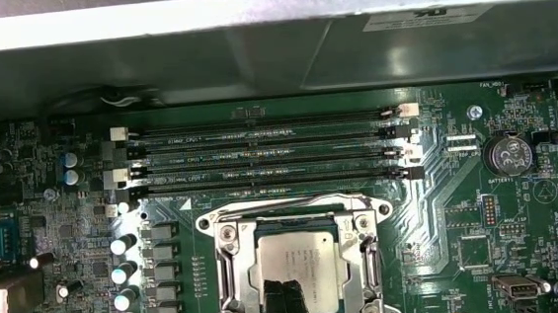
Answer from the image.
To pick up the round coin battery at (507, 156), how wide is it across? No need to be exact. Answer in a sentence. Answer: Side to side, the width of the round coin battery at (507, 156) is about 2 cm.
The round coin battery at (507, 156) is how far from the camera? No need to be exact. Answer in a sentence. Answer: The round coin battery at (507, 156) appears at a camera distance of 20 cm.
